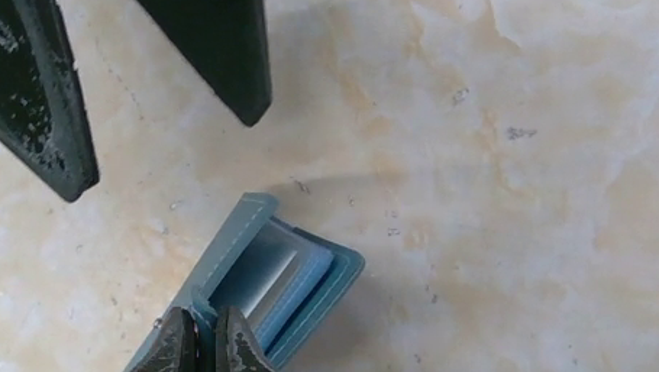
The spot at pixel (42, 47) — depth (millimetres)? Approximately 127 millimetres.
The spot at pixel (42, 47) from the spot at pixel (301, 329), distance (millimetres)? Approximately 98 millimetres.
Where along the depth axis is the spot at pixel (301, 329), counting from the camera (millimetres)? Approximately 173 millimetres.
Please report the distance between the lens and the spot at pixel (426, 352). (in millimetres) Approximately 226 millimetres.
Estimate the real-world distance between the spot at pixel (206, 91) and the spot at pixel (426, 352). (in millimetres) Approximately 137 millimetres.
